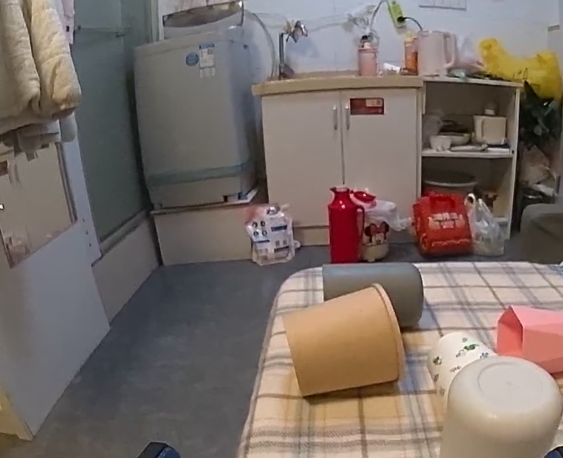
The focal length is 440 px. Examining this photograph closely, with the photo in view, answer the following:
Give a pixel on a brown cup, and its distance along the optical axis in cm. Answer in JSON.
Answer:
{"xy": [345, 342], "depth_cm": 33.9}

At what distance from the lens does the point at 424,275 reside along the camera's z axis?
1.892 feet

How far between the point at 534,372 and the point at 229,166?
1866 millimetres

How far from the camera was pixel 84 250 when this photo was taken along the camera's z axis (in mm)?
1509

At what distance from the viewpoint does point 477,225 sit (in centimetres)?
184.5

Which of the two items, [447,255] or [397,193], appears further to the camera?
[397,193]

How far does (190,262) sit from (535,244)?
1.604 m

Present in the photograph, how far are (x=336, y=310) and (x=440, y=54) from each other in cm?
194.2

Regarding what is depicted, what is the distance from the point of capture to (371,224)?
6.018ft

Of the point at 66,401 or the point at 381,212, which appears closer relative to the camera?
the point at 66,401

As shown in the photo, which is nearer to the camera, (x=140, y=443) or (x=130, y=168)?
(x=140, y=443)

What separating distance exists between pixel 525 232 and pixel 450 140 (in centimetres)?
109.7

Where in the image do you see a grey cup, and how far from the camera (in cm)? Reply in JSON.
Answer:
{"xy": [403, 291], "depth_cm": 43.1}

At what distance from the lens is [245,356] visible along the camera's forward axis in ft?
4.387

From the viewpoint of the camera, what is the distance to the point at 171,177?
2053 mm

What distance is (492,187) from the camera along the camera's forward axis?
2.137 m

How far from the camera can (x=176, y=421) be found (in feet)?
3.531

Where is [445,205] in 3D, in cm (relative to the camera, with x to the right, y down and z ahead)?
(73.1, -12.6, 189.8)

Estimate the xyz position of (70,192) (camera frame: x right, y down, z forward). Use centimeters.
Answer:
(-76.1, -16.4, 145.9)
